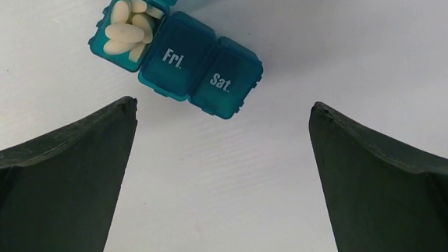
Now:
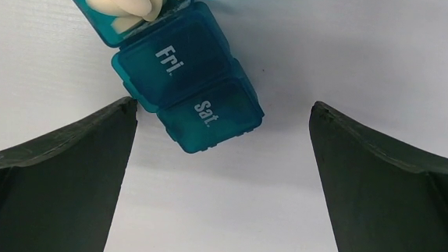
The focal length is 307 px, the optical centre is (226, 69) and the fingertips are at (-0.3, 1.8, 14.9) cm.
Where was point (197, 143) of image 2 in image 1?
[229, 109]
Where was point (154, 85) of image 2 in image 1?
[175, 82]
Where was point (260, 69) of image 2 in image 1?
[246, 34]
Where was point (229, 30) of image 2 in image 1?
[208, 19]
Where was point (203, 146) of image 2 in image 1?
[234, 108]
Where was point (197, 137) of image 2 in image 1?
[226, 104]
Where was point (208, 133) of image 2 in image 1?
[232, 96]
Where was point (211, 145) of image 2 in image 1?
[240, 104]
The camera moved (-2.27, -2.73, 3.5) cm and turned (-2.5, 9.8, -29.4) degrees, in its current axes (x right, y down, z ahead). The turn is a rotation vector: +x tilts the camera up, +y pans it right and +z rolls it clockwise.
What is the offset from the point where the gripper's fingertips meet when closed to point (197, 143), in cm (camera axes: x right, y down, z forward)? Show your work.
In image 1: (229, 109)
Lens distortion: small
With the camera's turn undone = (229, 109) rotated by (2.5, -9.8, 29.4) degrees = (161, 80)
Shift in y = 80 - 143 = -63 px
Pixels from centre = 80 - 69 = 11 px
Depth = (focal length × move down - pixels from centre × move ahead) / shift = (307 × (-2.73) - 11 × 3.5) / (-63) = (-838.11 - 38.5) / (-63) = -876.61 / (-63) = 13.9 cm
Right of the camera = (x - centre x) × depth / focal length = (197 - 226) × 13.9 / 307 = -1.3 cm
Down from the camera = (y - centre y) × depth / focal length = (143 - 69) × 13.9 / 307 = 3.4 cm
From the fingertips = (right, down, depth) - fingertips = (-1.3, 3.4, 13.9) - (-0.3, 1.8, 14.9) = (-1.0, 1.6, -1.0) cm
Is that point where the fingertips would close? yes
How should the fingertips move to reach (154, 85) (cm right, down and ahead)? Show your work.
In image 1: (175, 82)
Lens distortion: small
With the camera's turn undone = (175, 82) rotated by (2.5, -9.8, 29.4) degrees = (125, 28)
Shift in y = 28 - 85 = -57 px
Pixels from centre = 28 - 69 = -41 px
Depth = (focal length × move down - pixels from centre × move ahead) / shift = (307 × (-2.73) - (-41) × 3.5) / (-57) = (-838.11 - (-143.5)) / (-57) = -694.61 / (-57) = 12.2 cm
Right of the camera = (x - centre x) × depth / focal length = (154 - 226) × 12.2 / 307 = -2.9 cm
Down from the camera = (y - centre y) × depth / focal length = (85 - 69) × 12.2 / 307 = 0.6 cm
From the fingertips = (right, down, depth) - fingertips = (-2.9, 0.6, 12.2) - (-0.3, 1.8, 14.9) = (-2.6, -1.2, -2.7) cm
Is that point where the fingertips would close? no
